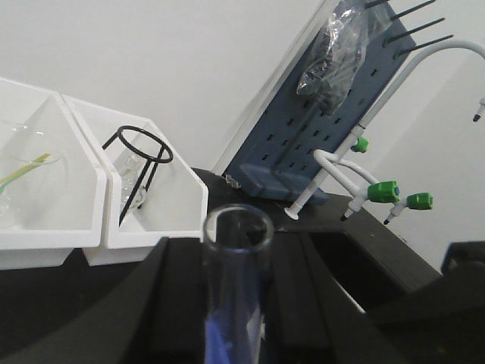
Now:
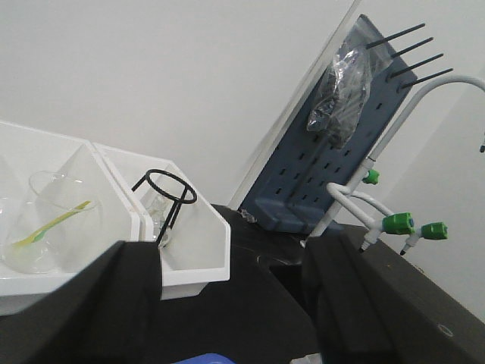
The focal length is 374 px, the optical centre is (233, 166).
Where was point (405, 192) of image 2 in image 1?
[394, 164]
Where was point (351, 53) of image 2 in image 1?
[348, 12]
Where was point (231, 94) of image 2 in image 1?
[218, 51]
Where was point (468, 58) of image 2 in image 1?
[469, 26]
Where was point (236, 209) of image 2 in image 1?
[220, 174]
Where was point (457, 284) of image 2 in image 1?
[438, 256]
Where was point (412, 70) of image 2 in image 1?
[411, 35]
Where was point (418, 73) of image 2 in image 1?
[417, 39]
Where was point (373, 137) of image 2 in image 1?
[366, 105]
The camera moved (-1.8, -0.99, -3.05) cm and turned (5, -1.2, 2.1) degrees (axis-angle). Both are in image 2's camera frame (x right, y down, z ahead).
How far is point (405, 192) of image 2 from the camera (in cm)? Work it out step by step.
Match in image 1: (394, 164)
Lens distortion: small
Corrected for the turn = (394, 164) rotated by (-5, 1.2, -2.1) degrees = (404, 191)
Shift in x = 404 - 405 = -1 px, too small to triangulate
Depth by eye ≈ 148.8 cm
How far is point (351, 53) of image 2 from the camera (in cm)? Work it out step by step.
Match in image 1: (348, 12)
Lens distortion: small
Corrected for the turn = (348, 12) rotated by (-5, 1.2, -2.1) degrees = (348, 44)
Shift in y = 44 - 53 = -9 px, too small to triangulate
Depth by eye ≈ 82.7 cm
